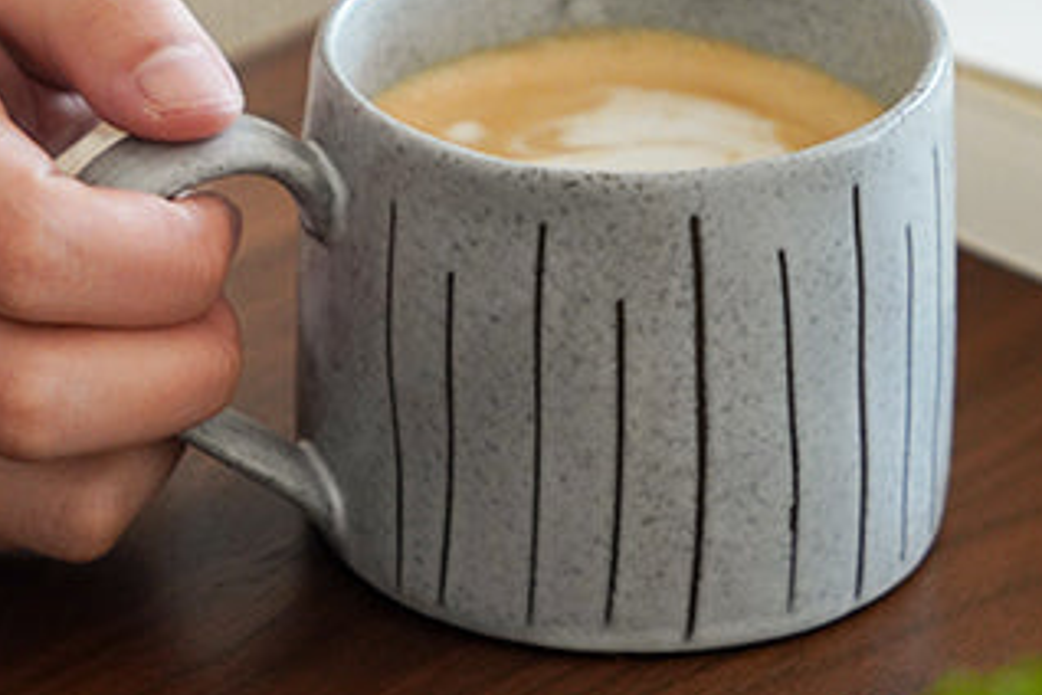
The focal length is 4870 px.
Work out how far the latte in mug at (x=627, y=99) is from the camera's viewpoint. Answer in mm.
About 689 mm
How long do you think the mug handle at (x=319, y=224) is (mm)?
About 55 mm
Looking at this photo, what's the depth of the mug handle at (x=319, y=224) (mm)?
About 651 mm
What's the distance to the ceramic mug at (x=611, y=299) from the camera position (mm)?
About 625 mm
